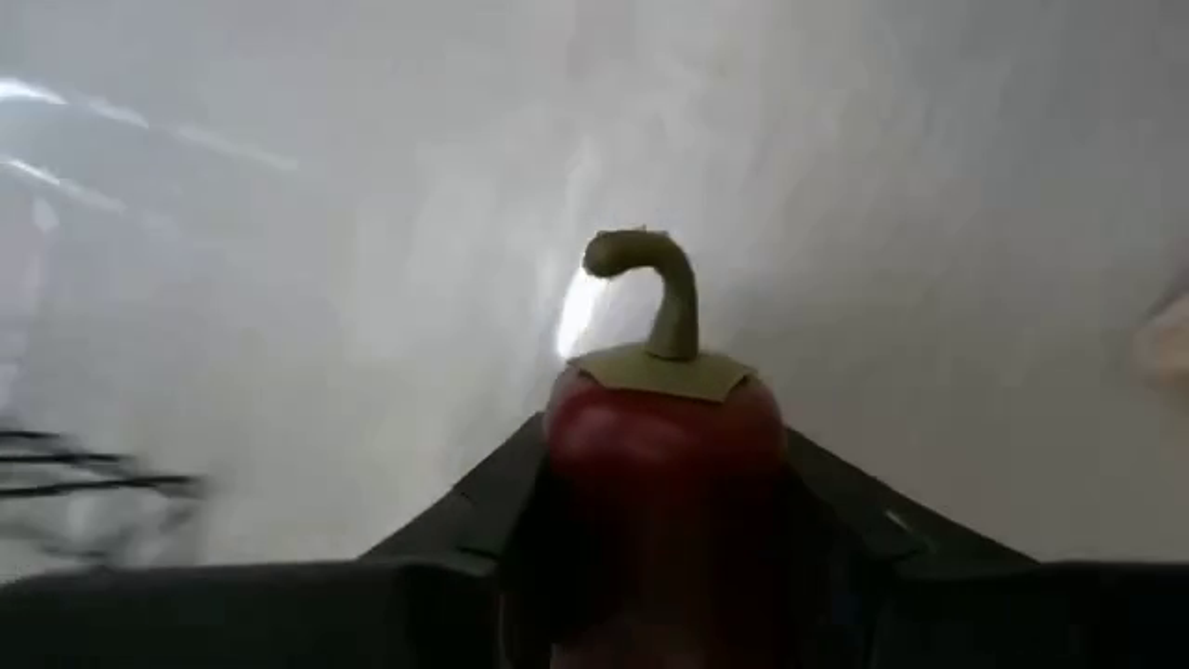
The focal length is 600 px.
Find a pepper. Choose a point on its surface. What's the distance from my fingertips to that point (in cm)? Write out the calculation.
Where the fingertips would meet: at (656, 445), depth ≈ 11.0 cm
Pepper: at (662, 415), depth ≈ 7.9 cm
Ahead = object depth − fingertip depth = 7.9 − 11.0 = -3.1 cm
Right of the fingertips ≈ -0.2 cm
Down from the fingertips ≈ -0.9 cm
Distance = √(ahead² + right² + down²) = √((-3.1)² + (-0.2)² + (-0.9)²) = 3.2 cm
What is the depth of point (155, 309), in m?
0.195
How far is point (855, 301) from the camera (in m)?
0.161
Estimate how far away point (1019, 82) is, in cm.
15.5
